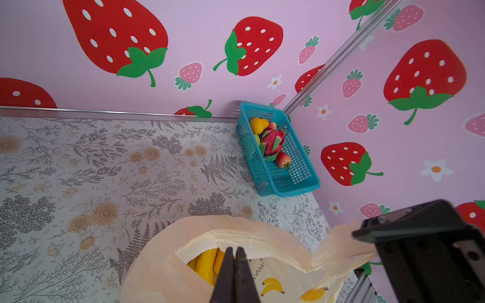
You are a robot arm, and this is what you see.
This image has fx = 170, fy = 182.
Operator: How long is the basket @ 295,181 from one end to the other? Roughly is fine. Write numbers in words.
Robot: thirty-six centimetres
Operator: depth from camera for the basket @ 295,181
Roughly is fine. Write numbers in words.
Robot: seventy-one centimetres
